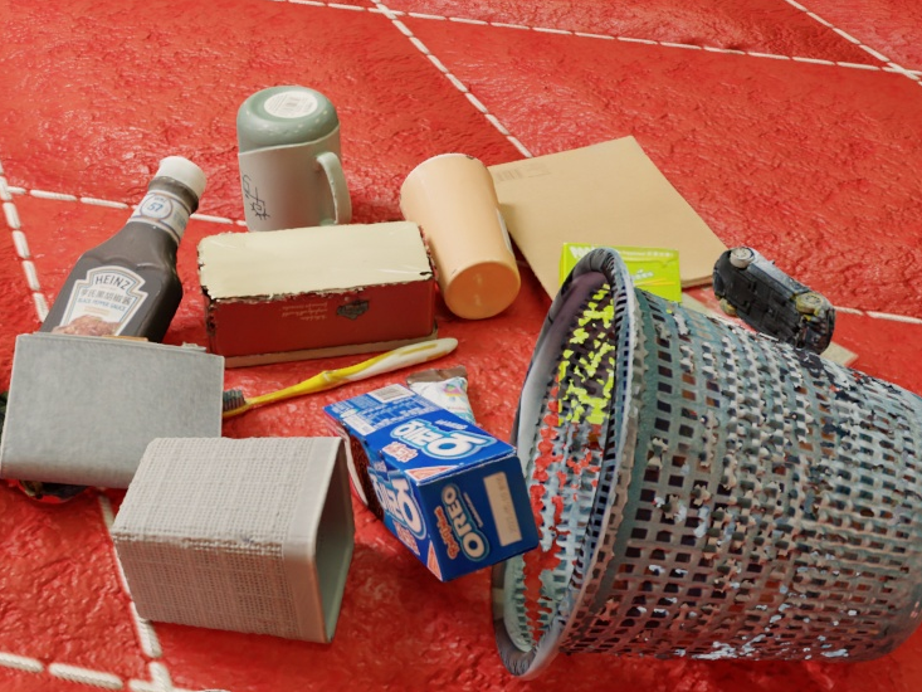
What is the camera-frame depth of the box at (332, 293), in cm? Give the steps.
Edges: (205, 305), (435, 281)
Physical size across the line of sight ~ 16.9 cm
Apparent size = sqrt((435 - 205)**2 + (305 - 281)**2) = 231 px
Focal length ~ 1150 px
Distance = focal length * physical size / apparent size = 1150 * 16.9 / 231 = 84.1 cm
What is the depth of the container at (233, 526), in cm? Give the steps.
Edges: (112, 538), (354, 538)
Physical size across the line of sight ~ 13.6 cm
Apparent size = 354 - 112 = 242 px
Distance = focal length * physical size / apparent size = 1150 * 13.6 / 242 = 64.6 cm
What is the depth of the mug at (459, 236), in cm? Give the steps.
Edges: (436, 155), (483, 319)
Physical size across the line of sight ~ 13.1 cm
Apparent size = sqrt((483 - 436)**2 + (319 - 155)**2) = 171 px
Distance = focal length * physical size / apparent size = 1150 * 13.1 / 171 = 88.1 cm
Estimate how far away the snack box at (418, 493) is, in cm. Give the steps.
Edges: (395, 383), (467, 574)
Physical size across the line of sight ~ 11.4 cm
Apparent size = sqrt((467 - 395)**2 + (574 - 383)**2) = 204 px
Distance = focal length * physical size / apparent size = 1150 * 11.4 / 204 = 64.3 cm
